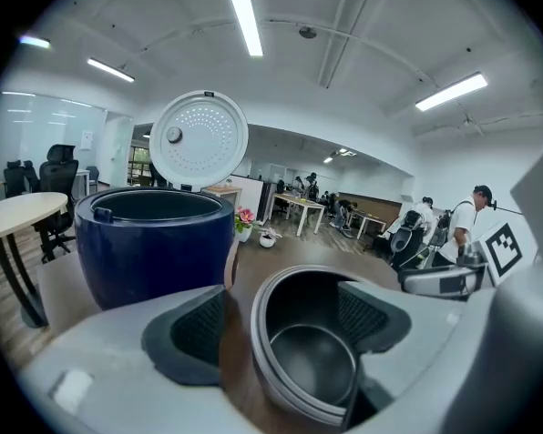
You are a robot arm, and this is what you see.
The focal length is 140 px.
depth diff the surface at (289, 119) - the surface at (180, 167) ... 214.2 cm.
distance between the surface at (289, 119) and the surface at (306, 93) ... 73.8 cm.
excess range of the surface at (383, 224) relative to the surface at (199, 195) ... 295.1 cm.
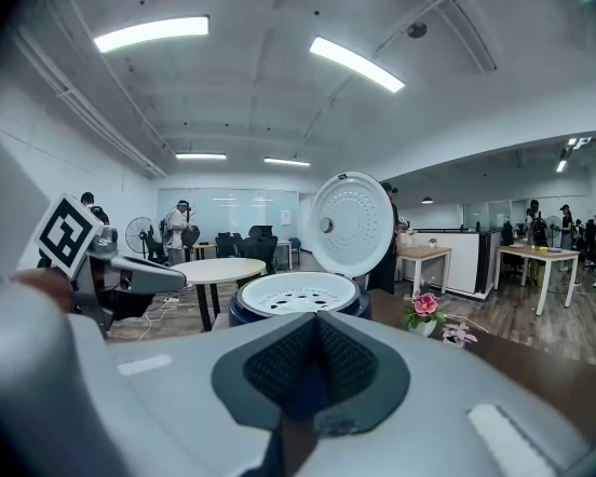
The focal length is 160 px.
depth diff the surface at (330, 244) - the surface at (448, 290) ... -140.8 cm.
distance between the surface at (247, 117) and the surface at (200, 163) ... 217.8 cm.
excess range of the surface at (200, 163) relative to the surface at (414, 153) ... 210.8 cm.
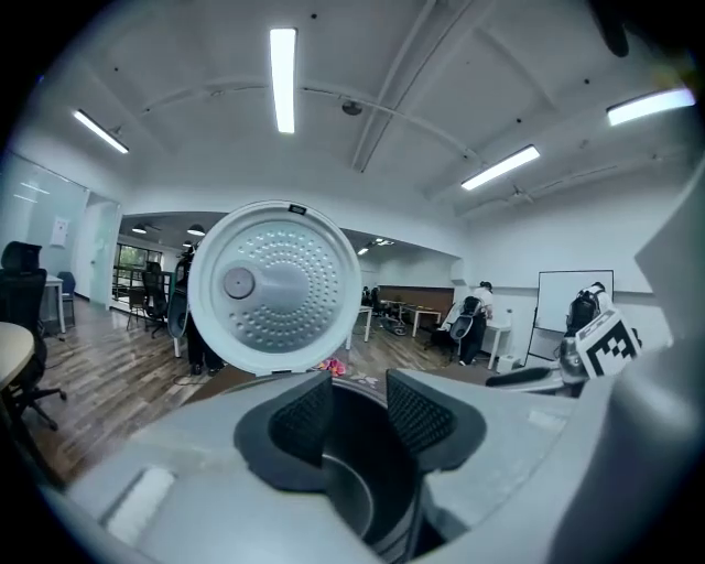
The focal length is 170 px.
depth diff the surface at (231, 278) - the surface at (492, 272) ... -261.7 cm.
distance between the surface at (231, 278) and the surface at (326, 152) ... 346.1 cm.
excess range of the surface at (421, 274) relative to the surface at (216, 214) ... 277.3 cm.
